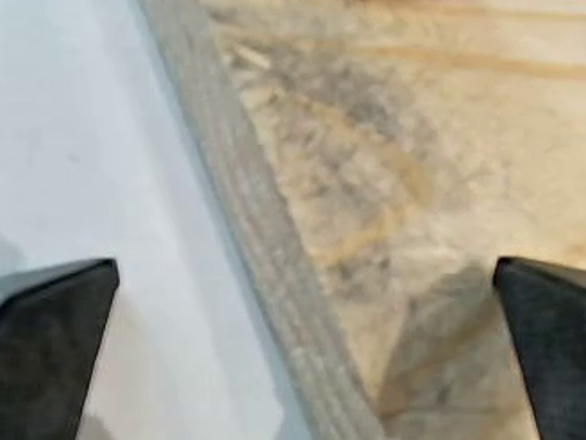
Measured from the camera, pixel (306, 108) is 0.112 m away.
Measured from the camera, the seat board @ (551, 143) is 0.129 m away.
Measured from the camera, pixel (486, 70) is 0.136 m away.
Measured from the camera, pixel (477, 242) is 0.105 m away.
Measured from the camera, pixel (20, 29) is 0.133 m away.
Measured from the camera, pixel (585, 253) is 0.114 m away.
